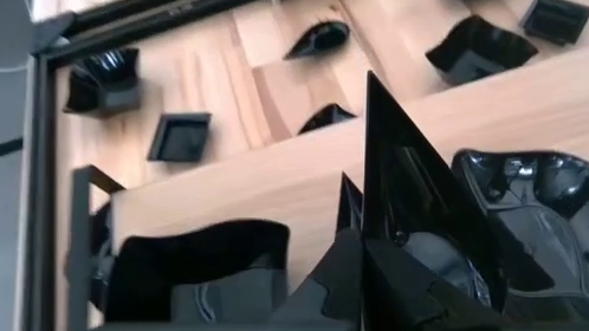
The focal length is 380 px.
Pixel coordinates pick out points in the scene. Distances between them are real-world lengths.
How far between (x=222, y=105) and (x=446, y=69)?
0.828ft

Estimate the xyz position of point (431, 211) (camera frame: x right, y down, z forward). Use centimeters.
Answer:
(4.0, 1.3, 10.8)

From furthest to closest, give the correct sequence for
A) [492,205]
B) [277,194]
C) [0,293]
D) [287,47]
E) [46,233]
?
[0,293]
[287,47]
[46,233]
[277,194]
[492,205]

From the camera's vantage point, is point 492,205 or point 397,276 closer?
point 397,276

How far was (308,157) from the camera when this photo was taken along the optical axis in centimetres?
22.6

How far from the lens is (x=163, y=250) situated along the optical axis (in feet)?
0.64

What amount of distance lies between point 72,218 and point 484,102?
0.23m

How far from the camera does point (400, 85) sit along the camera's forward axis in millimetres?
421

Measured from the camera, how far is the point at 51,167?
457 millimetres

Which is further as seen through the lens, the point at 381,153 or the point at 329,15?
the point at 329,15

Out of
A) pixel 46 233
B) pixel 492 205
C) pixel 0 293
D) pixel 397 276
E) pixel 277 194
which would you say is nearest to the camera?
pixel 397 276

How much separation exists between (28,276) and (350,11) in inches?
18.01

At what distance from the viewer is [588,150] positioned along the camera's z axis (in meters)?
0.19

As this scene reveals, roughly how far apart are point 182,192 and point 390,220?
161 mm

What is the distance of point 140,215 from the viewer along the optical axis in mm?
232

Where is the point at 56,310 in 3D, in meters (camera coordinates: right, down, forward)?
(-0.222, 0.136, 0.370)

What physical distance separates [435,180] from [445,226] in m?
0.01

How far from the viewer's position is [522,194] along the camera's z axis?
16.7cm

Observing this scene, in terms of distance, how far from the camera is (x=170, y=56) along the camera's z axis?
1.687 ft

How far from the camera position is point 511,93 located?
0.22m

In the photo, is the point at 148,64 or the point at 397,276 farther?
the point at 148,64

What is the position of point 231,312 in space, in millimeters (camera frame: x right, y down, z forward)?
(-31, 74, 191)

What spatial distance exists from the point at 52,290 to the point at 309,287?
0.40 m
